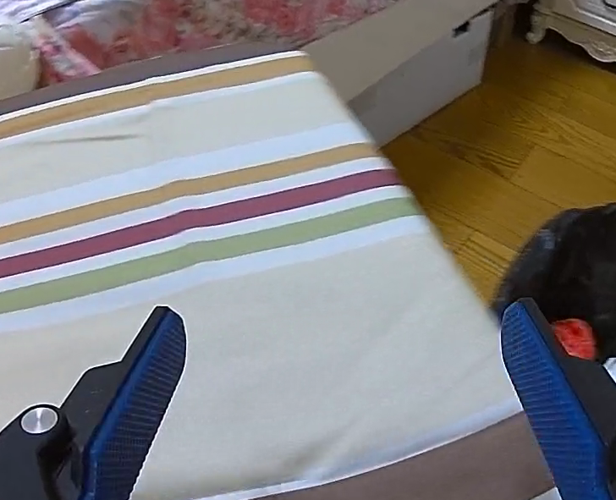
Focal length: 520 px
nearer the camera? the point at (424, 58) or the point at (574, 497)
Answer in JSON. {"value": "point at (574, 497)"}
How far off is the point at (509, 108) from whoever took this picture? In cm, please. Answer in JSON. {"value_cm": 132}
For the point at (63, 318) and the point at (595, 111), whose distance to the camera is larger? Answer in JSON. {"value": "point at (595, 111)"}
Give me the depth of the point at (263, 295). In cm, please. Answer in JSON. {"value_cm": 19}
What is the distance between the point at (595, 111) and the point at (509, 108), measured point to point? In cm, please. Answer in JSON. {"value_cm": 28}
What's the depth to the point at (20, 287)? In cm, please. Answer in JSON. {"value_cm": 20}
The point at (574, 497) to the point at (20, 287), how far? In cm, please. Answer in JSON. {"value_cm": 21}
